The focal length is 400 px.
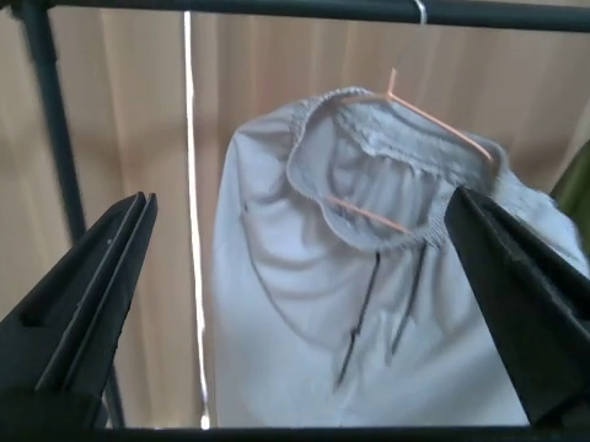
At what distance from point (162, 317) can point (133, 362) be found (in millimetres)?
154

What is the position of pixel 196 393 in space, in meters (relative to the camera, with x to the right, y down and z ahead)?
(-0.217, 0.377, 0.853)

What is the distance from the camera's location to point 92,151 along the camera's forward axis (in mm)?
531

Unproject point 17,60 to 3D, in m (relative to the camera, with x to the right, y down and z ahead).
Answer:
(-0.325, -0.188, 0.443)

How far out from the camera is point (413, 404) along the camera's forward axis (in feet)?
1.268

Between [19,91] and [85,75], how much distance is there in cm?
8.1

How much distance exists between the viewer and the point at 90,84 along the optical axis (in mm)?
481

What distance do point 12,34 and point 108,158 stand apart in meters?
0.178

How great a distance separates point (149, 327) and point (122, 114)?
0.403m

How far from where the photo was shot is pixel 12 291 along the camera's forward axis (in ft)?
2.060

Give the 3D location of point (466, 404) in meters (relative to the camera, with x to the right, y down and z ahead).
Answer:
(0.154, 0.167, 0.369)

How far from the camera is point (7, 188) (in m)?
0.522

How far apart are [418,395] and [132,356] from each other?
23.31 inches

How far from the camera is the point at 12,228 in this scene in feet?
1.828

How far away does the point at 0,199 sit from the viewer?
53.0 cm

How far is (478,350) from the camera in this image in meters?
0.337

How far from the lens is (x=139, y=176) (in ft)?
1.823
